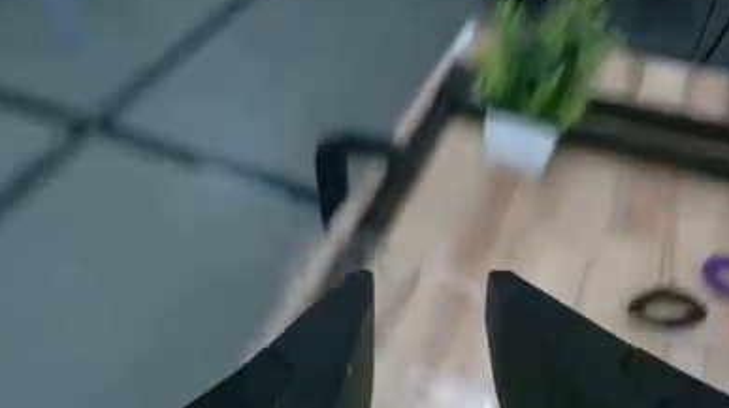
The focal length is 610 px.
Query: Which side of the fingers is the black keychain @ [665, 296] on, and how far over (centimetres)? Round it. Just the number. Count right as positive.
Result: 22
Query: how much further does the gripper need to advance to be level with the black keychain @ [665, 296]
Measure in centimetres. Round it. Just the number.
Result: 34
